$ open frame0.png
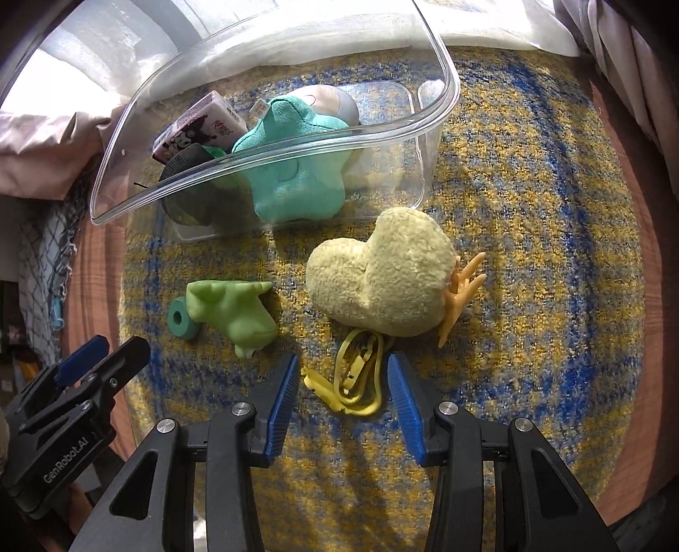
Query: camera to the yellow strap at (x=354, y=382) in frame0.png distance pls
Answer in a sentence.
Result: It's about 14.3 centimetres away.
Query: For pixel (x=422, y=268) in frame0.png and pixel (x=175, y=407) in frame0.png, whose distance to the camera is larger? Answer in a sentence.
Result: Pixel (x=175, y=407) in frame0.png is the farther one.
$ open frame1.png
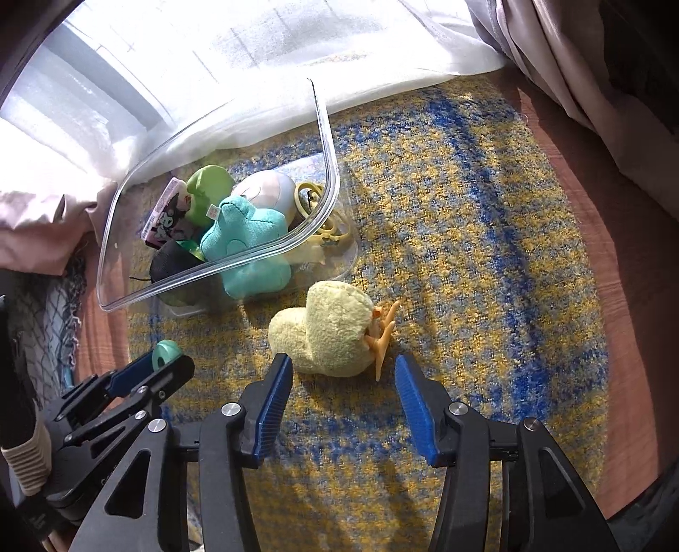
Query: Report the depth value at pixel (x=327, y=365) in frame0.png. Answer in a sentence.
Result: I'd estimate 15.9 centimetres.
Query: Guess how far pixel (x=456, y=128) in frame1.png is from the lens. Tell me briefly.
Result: 19.8 centimetres or so.
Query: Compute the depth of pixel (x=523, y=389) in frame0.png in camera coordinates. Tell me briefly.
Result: 13.2 centimetres.
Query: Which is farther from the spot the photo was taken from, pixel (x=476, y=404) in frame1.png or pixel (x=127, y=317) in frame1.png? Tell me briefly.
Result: Looks like pixel (x=127, y=317) in frame1.png.
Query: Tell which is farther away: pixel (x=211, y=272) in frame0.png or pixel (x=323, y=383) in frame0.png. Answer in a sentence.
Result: Pixel (x=211, y=272) in frame0.png lies farther out.
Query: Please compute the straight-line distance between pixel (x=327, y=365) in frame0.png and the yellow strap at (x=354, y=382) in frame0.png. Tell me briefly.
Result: About 2.3 centimetres.
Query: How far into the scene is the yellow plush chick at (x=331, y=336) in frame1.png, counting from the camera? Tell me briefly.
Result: Roughly 13.9 centimetres from the viewpoint.
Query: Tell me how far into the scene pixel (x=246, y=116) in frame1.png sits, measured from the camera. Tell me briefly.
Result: Estimated at 23.9 centimetres.
